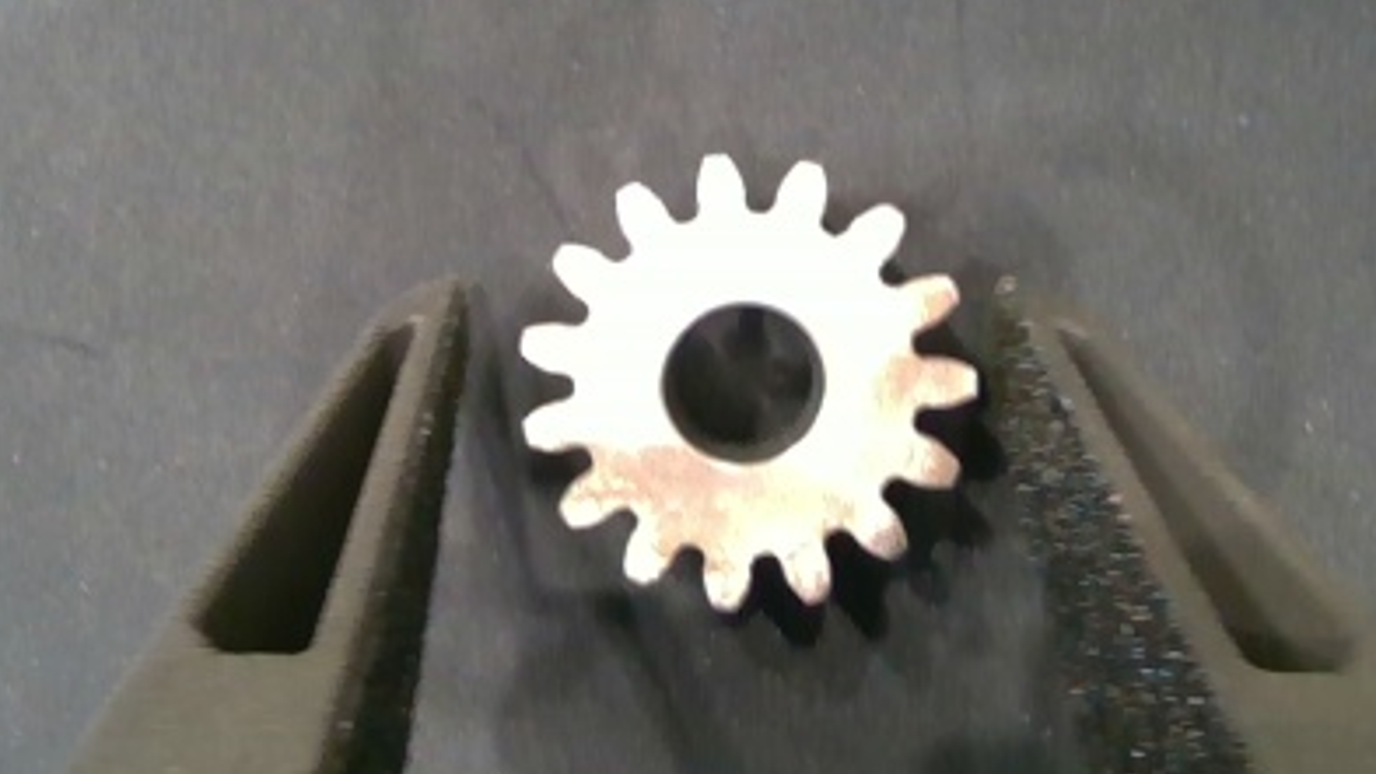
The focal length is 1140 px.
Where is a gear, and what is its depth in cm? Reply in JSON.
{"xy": [740, 509], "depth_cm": 11.6}
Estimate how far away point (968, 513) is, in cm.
12.9
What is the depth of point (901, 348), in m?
0.12
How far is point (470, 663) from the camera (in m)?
0.14
